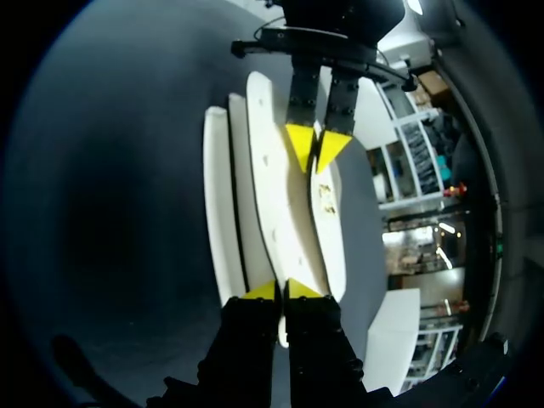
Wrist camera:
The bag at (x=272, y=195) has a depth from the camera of 0.119m.
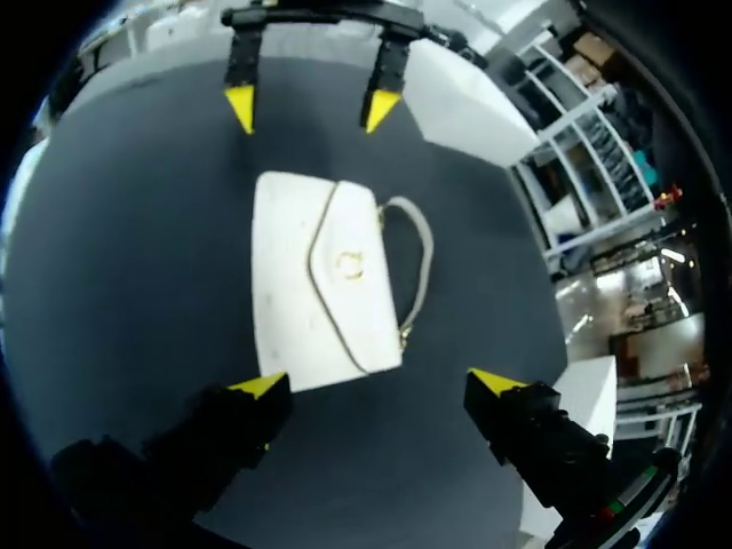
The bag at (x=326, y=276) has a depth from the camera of 0.205m.
